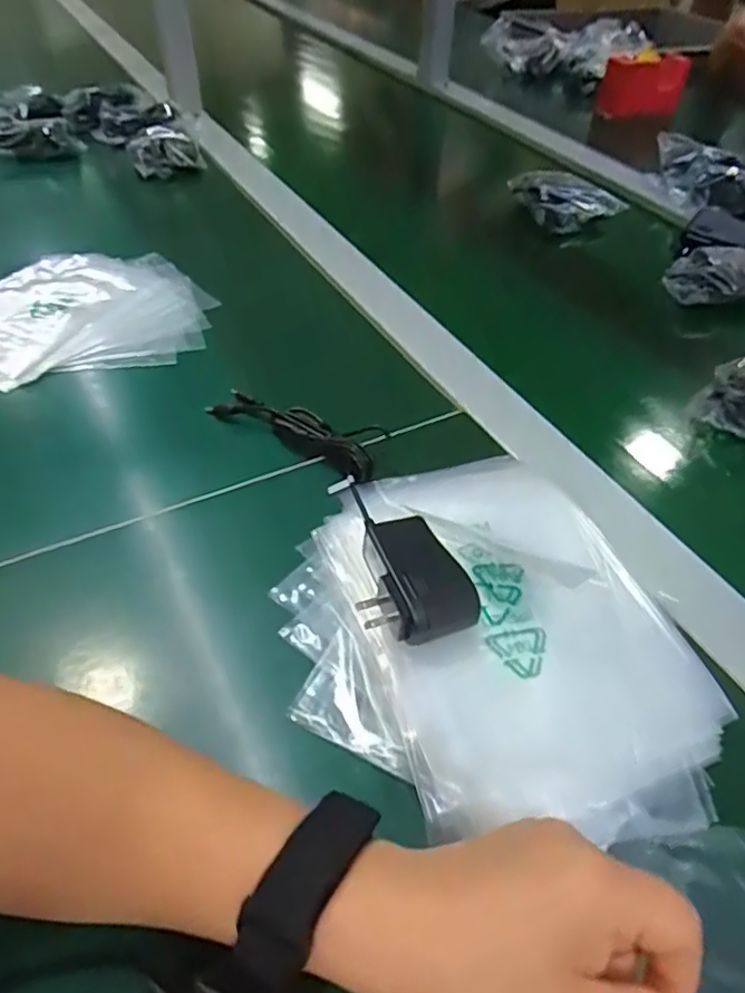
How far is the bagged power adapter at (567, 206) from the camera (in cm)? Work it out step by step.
Opposite edges: (507, 182), (627, 208)
Actual span ≈ 15.3 cm
Span in the image = √((627 - 507)² + (208 - 182)²) = 123 px
Focal length ≈ 650 px
Distance from the camera = focal length · actual span / span in the image = 650 · 15.3 / 123 = 80.9 cm
